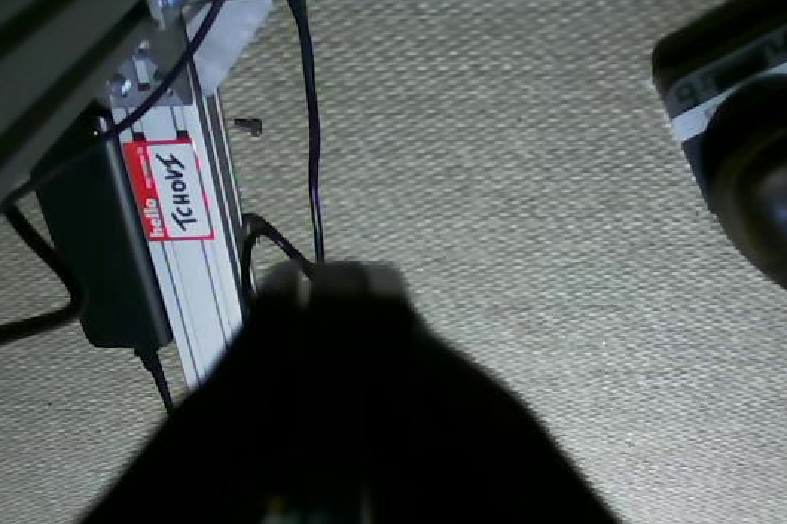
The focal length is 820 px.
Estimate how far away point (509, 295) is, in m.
0.65
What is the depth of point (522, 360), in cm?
68.6
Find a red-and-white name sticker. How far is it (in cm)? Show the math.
Position in the image: (162, 161)
Endpoints: (159, 141), (181, 240)
Apparent size = sqrt((181 - 159)**2 + (240 - 141)**2) = 101 px
Physical size ~ 6.7 cm
Distance from the camera = focal length * physical size / apparent size = 820 * 6.7 / 101 = 54.4 cm
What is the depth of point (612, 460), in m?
0.75
